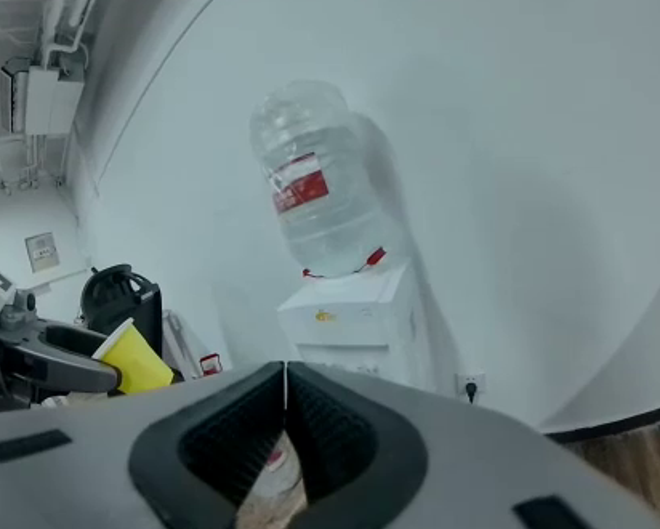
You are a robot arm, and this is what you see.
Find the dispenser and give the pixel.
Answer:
[348, 310]
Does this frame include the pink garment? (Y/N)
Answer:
N
